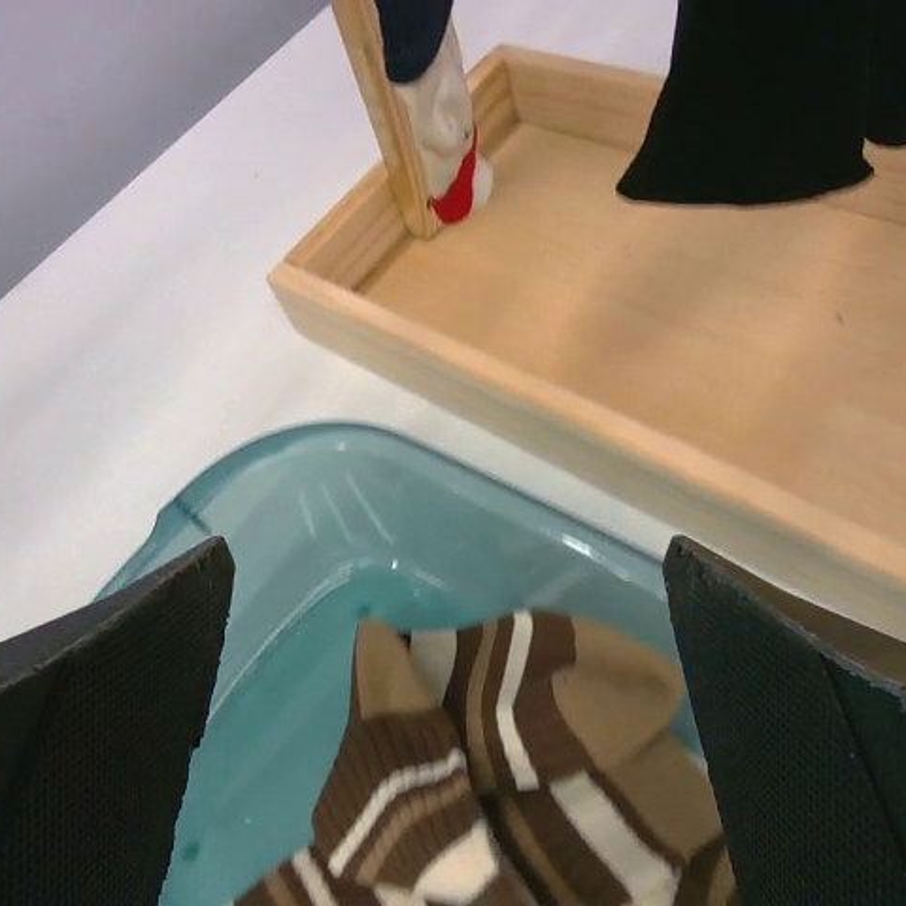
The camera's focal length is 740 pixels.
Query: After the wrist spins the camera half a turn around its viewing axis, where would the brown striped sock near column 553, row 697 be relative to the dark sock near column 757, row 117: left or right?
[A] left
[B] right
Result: B
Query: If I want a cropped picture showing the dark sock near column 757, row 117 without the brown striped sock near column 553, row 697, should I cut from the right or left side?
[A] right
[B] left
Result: B
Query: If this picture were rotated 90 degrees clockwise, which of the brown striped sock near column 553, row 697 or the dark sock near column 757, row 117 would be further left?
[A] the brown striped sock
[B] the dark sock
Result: A
